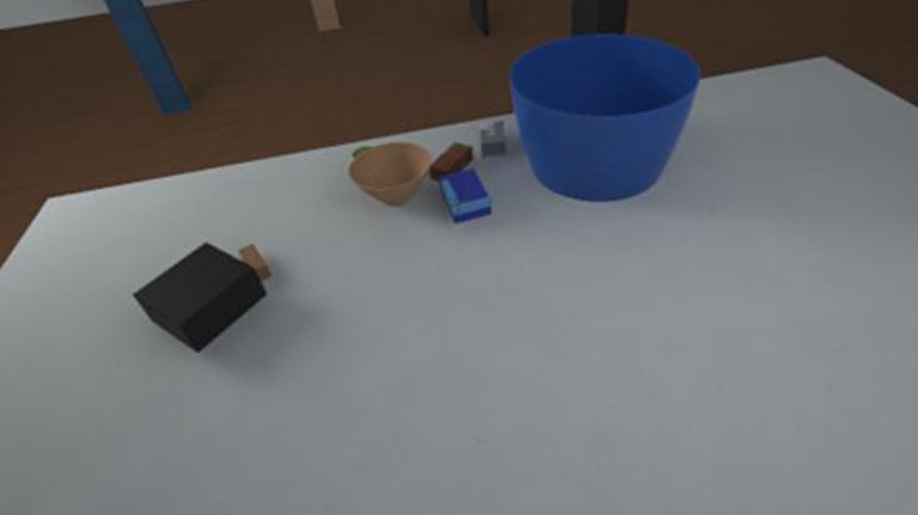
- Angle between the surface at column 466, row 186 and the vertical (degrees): 90°
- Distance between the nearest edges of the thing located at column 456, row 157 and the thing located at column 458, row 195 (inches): 0.7 in
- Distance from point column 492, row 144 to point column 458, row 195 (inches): 5.7 in
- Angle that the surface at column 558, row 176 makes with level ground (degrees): 76°
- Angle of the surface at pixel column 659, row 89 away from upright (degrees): 10°
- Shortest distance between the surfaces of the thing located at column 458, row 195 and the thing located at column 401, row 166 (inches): 0.8 in
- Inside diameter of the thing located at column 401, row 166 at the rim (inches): 4.5 in
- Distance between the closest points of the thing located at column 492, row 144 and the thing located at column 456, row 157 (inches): 0.6 in
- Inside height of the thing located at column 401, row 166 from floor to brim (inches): 2.1 in
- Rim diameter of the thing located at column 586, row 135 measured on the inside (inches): 9.7 in
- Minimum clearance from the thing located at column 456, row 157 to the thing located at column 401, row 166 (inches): 0.8 in
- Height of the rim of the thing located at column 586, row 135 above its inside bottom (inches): 5.7 in
